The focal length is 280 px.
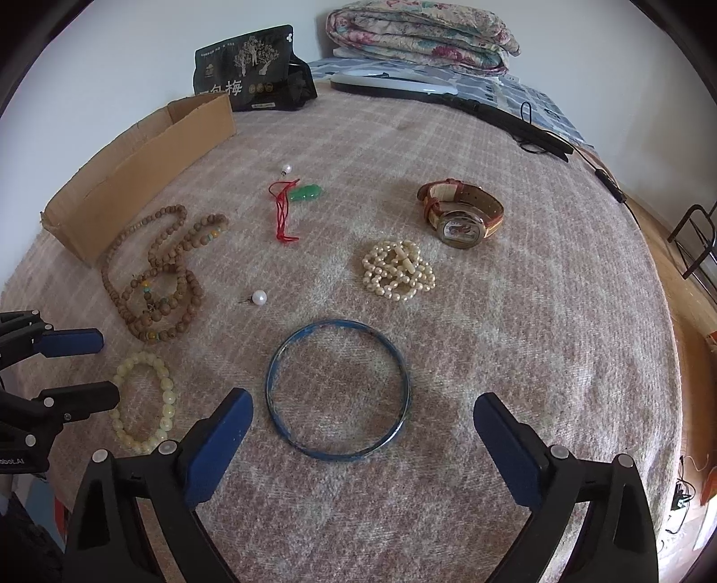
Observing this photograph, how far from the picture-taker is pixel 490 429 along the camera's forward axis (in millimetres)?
91

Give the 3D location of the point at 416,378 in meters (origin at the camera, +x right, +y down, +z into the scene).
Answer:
(0.027, 0.033, 0.131)

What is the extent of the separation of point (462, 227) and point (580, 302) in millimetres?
106

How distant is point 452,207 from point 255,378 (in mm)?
184

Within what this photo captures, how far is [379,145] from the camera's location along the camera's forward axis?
25.0cm

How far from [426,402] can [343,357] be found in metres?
0.047

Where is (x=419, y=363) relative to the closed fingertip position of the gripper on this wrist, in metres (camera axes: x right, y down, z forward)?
(0.028, -0.011, 0.006)

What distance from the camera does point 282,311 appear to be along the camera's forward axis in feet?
0.490

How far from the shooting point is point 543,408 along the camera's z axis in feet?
0.390

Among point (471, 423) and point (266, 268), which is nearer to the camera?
point (471, 423)

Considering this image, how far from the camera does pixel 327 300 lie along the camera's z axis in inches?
6.03

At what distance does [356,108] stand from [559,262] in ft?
1.106

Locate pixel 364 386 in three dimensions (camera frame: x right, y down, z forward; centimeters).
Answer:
(0.2, 3.6, 12.9)

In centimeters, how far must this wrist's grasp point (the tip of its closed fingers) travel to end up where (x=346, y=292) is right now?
5.5

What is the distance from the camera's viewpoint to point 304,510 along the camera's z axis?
0.098m

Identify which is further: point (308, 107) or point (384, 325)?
point (308, 107)

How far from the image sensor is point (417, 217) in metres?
0.190

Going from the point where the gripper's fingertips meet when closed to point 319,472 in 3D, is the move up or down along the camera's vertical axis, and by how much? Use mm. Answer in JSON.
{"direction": "down", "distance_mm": 35}

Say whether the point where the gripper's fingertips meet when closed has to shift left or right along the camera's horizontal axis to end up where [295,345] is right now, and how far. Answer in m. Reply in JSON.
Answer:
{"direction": "left", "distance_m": 0.035}

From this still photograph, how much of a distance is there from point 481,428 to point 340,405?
0.213ft

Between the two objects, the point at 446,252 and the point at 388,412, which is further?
the point at 446,252

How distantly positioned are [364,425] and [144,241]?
23.3 cm

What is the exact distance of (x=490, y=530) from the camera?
0.286 ft

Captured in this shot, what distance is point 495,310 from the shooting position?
151 millimetres

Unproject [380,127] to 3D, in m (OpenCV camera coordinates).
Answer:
(0.023, -0.223, 0.280)

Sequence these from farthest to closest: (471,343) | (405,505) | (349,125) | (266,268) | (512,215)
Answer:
(349,125), (512,215), (266,268), (471,343), (405,505)

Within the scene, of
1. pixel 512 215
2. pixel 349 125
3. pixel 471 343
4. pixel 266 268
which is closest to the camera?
pixel 471 343
